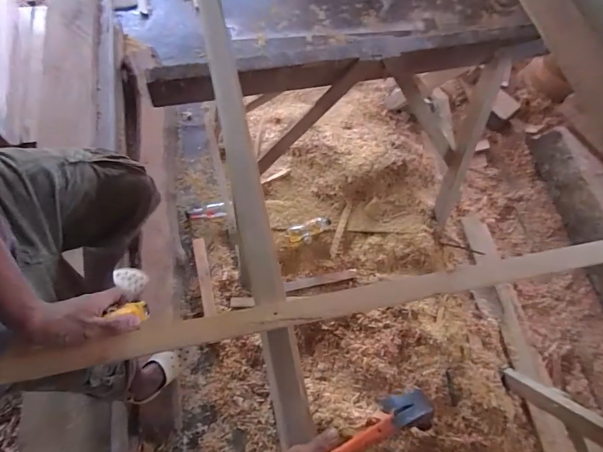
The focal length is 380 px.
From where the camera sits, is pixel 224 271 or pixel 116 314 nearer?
pixel 116 314

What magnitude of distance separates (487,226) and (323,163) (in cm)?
75.9

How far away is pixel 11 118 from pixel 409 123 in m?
1.661

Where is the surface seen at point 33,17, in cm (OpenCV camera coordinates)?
(-116.7, -90.7, 155.1)

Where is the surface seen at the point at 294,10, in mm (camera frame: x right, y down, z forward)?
(-47, -1224, 2141)

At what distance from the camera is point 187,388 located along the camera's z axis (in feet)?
4.349

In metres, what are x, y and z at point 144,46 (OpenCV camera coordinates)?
(-0.818, -0.935, 1.895)

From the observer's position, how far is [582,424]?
115.1 cm

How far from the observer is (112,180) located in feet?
2.326

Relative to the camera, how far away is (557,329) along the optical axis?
62.83 inches

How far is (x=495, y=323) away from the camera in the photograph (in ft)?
5.002

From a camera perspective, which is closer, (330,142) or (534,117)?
(330,142)

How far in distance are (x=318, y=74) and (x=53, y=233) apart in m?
0.728

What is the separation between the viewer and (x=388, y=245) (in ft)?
5.043

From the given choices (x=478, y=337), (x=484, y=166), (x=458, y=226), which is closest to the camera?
(x=478, y=337)

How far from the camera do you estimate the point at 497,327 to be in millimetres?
1521

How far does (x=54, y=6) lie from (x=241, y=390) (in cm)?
181.4

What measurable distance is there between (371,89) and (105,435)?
5.913 ft

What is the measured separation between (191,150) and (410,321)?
119.3 cm

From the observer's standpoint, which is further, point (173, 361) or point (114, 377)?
point (173, 361)

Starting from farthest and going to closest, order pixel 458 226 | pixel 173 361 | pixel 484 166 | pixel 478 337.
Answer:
pixel 484 166, pixel 458 226, pixel 478 337, pixel 173 361

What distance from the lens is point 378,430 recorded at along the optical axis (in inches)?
18.63

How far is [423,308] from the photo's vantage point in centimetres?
149.0
